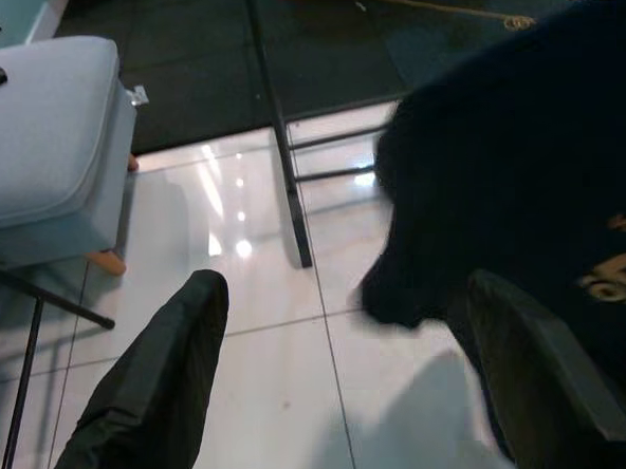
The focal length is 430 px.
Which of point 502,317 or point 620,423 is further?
point 502,317

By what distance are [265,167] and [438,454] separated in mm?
777

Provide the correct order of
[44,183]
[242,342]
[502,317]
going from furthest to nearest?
[242,342], [44,183], [502,317]

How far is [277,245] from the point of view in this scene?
99.6 centimetres

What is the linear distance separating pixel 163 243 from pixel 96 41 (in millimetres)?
480

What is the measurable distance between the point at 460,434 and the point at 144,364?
77.0 cm

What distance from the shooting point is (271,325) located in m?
0.883

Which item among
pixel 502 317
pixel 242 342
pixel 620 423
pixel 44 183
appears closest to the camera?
pixel 620 423

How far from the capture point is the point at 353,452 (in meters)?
0.727

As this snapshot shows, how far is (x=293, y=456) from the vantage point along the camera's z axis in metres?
0.737

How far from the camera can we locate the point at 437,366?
0.787 metres

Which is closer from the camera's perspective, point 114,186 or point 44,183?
point 44,183

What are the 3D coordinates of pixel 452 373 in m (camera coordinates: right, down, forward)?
(0.251, 0.252, 0.775)

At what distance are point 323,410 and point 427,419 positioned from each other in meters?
0.183

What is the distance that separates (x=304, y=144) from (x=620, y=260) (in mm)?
846

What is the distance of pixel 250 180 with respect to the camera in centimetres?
113.5

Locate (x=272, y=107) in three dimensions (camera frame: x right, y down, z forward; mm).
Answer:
(-70, -218, 742)

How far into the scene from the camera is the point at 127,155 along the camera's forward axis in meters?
1.013

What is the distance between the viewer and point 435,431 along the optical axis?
0.725m

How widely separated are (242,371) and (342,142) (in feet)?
2.128

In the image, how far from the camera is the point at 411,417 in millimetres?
743

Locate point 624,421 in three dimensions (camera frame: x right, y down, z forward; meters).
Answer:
(0.044, 0.027, 0.061)

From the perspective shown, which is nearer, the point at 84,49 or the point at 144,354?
the point at 144,354
